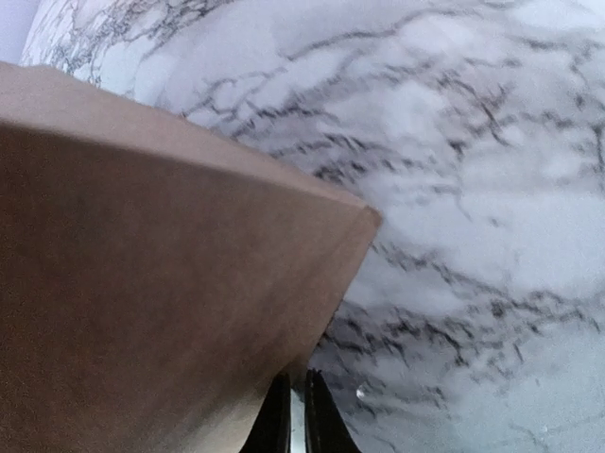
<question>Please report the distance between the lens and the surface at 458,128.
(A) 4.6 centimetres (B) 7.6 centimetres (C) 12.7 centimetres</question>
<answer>(B) 7.6 centimetres</answer>
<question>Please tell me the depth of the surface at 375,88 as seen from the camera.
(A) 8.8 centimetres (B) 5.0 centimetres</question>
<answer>(A) 8.8 centimetres</answer>
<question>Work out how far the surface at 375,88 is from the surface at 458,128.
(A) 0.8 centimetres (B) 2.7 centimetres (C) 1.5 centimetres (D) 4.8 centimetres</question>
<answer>(B) 2.7 centimetres</answer>
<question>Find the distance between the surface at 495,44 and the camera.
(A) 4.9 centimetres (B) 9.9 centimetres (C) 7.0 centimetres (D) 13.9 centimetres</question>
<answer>(C) 7.0 centimetres</answer>
